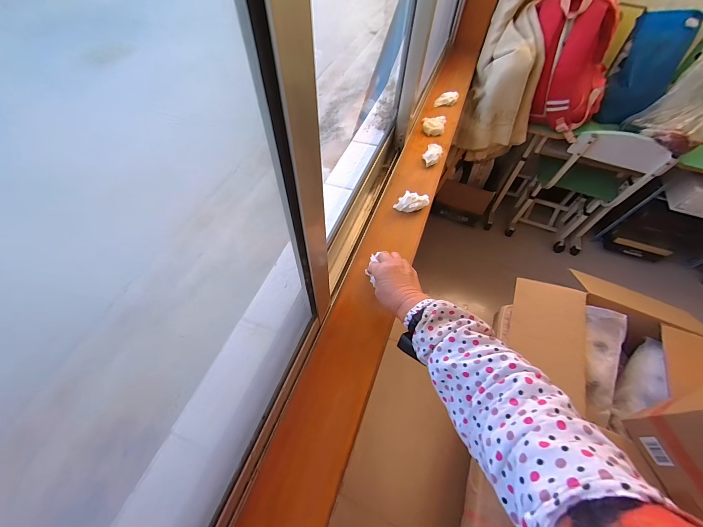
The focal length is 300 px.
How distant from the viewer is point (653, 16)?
1120 millimetres

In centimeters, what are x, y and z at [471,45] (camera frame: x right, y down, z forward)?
(47.5, -85.9, 117.7)

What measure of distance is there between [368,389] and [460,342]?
19.4 cm

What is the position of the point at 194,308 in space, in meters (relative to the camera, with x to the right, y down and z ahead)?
(-0.758, 0.216, 1.446)

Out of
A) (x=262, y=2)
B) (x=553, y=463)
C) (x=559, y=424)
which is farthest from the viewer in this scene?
(x=559, y=424)

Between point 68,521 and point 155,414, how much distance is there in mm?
371

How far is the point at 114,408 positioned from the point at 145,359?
7.88 inches

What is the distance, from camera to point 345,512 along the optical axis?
1.066 metres

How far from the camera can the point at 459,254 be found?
1.855 m

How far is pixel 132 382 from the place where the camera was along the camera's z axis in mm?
1259

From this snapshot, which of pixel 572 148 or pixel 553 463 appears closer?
pixel 553 463

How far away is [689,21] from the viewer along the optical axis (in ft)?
3.549

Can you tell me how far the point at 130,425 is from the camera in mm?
1187

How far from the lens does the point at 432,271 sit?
6.099ft

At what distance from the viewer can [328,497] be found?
0.415 meters

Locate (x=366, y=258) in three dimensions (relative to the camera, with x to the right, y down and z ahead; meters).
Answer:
(0.031, -0.011, 0.617)

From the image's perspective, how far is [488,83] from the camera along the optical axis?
1.025m

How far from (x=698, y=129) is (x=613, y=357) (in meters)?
1.007

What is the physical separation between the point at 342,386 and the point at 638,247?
200.9 cm

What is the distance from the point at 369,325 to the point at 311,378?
0.138 meters

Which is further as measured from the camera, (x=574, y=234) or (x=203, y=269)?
(x=574, y=234)

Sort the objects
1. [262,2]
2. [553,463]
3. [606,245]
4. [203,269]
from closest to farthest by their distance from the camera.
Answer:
[262,2] < [553,463] < [203,269] < [606,245]

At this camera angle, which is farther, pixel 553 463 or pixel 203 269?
pixel 203 269
